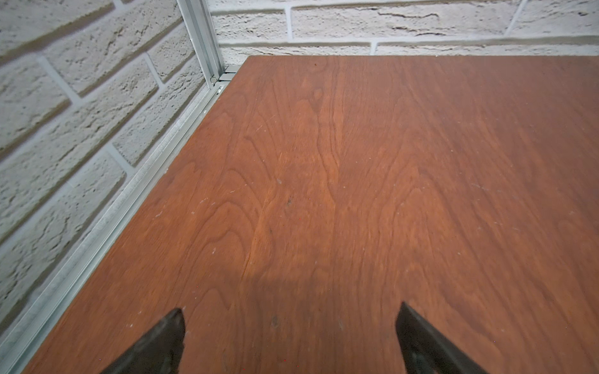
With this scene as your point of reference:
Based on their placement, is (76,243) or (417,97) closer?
(76,243)

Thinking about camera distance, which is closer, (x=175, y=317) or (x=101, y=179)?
(x=175, y=317)

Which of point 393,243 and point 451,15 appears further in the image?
point 451,15

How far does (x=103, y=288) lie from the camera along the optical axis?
16.4cm

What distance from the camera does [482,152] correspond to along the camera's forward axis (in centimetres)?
22.3

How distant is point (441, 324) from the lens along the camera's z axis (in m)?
0.136

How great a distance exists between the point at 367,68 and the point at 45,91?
38.7 centimetres

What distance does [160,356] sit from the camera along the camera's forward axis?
73 millimetres

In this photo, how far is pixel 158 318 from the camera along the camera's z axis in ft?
0.482

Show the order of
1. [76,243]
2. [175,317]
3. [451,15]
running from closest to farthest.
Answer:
[175,317] < [76,243] < [451,15]

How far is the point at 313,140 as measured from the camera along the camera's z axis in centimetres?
25.2

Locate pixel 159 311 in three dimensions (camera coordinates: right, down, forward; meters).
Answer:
(-0.102, 0.084, 0.150)

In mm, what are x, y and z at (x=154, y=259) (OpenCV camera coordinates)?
(-123, 57, 176)

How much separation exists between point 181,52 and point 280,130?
0.747 feet

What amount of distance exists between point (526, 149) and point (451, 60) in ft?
0.643

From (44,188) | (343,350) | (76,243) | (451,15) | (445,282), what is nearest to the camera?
(343,350)

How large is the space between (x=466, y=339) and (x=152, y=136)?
38.1cm

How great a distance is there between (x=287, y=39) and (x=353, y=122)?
229 mm

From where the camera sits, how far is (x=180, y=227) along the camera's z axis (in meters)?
0.193

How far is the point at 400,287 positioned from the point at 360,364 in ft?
0.175

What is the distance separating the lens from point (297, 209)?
19.5 centimetres

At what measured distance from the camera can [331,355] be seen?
0.129 m

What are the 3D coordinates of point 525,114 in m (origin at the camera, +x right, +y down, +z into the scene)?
(0.254, -0.076, 0.254)
